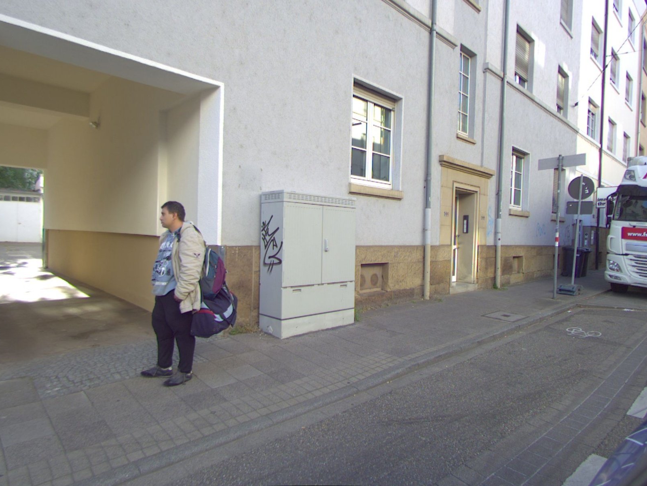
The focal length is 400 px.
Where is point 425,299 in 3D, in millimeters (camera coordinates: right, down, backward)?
(2048, 1091, -8114)

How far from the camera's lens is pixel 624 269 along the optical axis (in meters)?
10.8

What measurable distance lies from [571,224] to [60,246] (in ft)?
57.6

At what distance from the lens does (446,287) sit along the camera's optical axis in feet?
29.7

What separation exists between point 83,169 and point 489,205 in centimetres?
1001

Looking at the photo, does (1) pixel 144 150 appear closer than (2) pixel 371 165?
Yes

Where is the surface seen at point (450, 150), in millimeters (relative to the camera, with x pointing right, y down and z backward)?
(2837, -1975, -8974)

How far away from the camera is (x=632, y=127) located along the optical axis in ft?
75.2

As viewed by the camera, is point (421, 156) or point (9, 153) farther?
point (9, 153)

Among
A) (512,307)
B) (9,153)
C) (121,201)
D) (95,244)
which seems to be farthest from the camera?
(9,153)

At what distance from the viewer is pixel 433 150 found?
830 cm

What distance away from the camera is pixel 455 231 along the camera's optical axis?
35.3 feet

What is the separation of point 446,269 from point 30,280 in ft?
31.6

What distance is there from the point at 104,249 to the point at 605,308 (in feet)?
34.7

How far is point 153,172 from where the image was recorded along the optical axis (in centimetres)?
627

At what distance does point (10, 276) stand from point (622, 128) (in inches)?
1060

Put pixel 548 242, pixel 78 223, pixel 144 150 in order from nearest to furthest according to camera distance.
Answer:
pixel 144 150, pixel 78 223, pixel 548 242

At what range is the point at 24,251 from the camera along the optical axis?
56.9 feet

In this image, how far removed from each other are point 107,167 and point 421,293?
6812 mm

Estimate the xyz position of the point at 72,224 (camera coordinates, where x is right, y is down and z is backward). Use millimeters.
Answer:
(-6286, -433, -9970)

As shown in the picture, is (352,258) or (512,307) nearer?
(352,258)

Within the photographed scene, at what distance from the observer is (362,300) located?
23.0 feet

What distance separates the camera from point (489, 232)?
10563 mm
